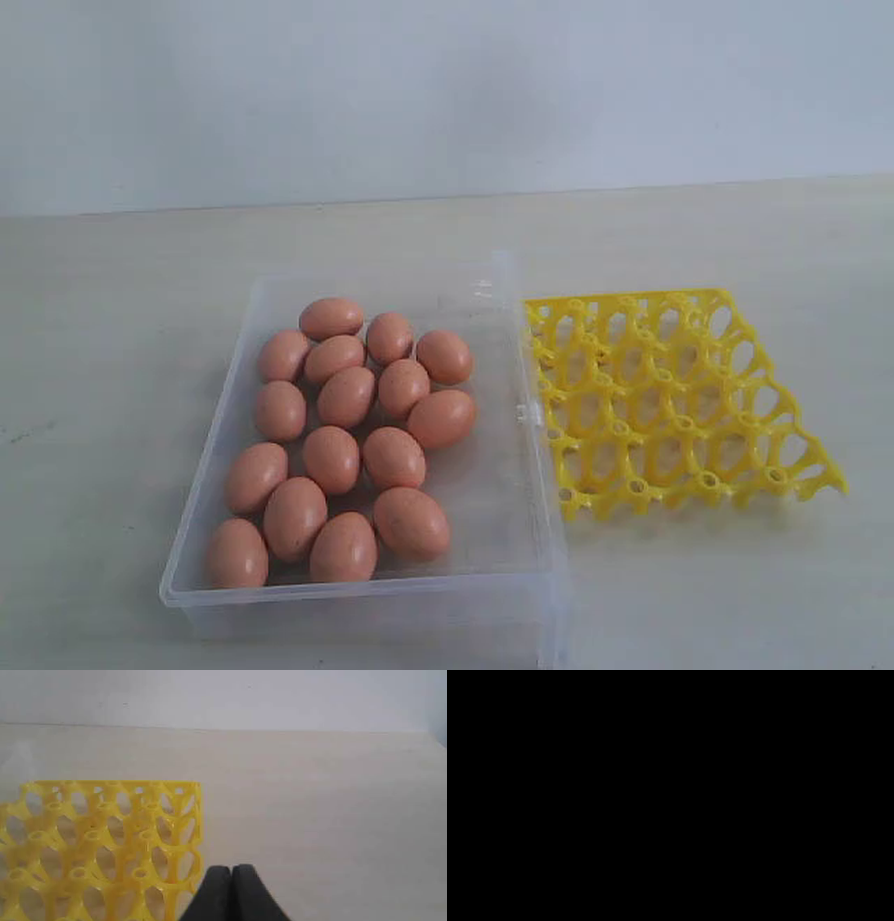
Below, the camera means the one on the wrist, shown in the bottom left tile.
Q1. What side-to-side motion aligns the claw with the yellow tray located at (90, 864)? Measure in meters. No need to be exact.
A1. 0.12 to the left

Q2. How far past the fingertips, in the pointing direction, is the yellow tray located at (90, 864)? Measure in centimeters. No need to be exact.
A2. 20

